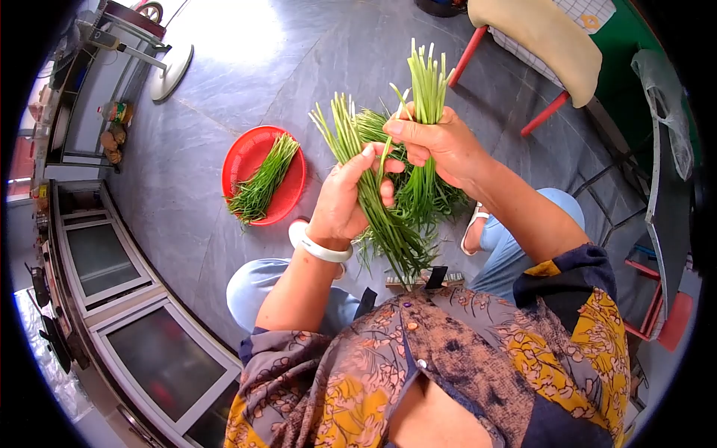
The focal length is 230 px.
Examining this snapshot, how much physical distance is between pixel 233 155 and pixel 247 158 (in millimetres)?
67

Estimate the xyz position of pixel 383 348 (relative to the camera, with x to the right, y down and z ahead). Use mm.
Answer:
(32, 153, 238)

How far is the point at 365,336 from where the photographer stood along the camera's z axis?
273mm

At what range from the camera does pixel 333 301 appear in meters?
0.401

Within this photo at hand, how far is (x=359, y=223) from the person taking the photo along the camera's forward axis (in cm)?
29.9

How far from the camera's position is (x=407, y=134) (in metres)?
0.227

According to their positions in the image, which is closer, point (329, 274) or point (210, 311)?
point (329, 274)

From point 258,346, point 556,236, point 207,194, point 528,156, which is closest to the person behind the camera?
point 556,236

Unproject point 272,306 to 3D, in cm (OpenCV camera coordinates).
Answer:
(-11.3, 11.8, 28.0)

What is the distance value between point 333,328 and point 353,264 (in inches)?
16.38

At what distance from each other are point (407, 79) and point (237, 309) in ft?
2.666

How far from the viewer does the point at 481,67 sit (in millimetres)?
614

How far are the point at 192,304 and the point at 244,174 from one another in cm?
74.0

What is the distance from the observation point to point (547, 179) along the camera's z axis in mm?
625

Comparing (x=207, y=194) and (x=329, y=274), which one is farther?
(x=207, y=194)

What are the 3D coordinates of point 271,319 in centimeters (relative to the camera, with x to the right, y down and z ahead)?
(-11.5, 13.7, 27.6)

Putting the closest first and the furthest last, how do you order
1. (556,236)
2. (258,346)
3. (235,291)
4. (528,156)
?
(556,236) → (258,346) → (235,291) → (528,156)

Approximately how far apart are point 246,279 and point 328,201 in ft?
0.633

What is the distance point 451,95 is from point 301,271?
73.8 centimetres

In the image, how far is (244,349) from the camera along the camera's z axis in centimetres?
25.2

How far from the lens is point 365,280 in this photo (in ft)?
2.521

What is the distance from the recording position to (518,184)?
0.213 metres
